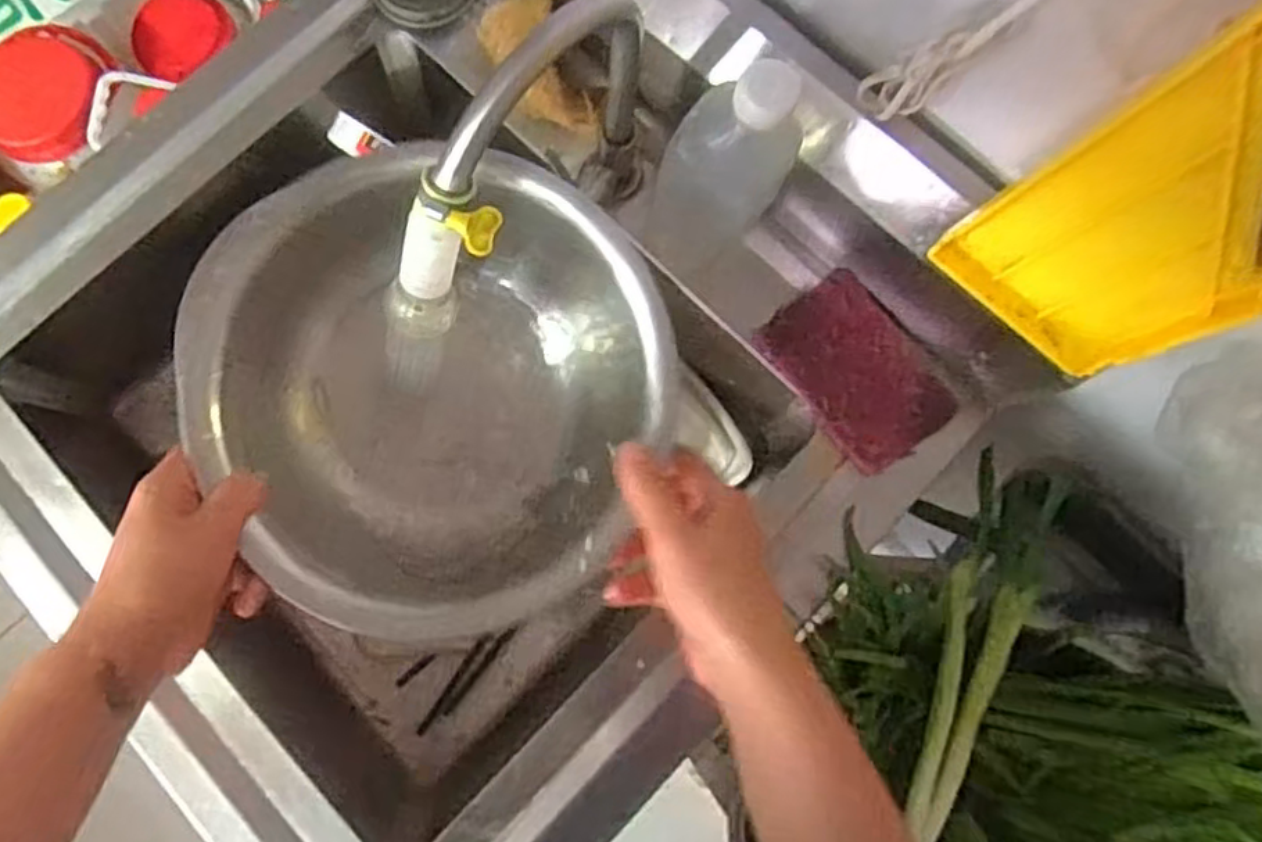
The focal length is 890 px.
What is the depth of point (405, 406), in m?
0.488
